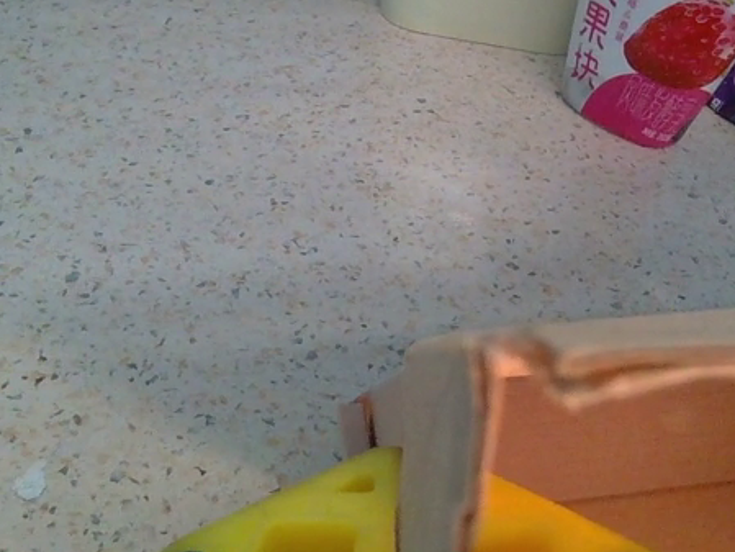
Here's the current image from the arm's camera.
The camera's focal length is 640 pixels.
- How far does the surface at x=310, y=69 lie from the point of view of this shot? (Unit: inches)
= 12.2
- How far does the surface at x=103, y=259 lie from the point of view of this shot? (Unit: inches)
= 8.8
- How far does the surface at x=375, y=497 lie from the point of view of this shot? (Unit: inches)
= 3.0
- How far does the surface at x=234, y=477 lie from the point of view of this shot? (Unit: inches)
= 7.0
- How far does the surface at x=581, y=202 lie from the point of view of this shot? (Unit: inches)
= 10.4
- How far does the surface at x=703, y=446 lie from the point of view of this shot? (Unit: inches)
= 7.1
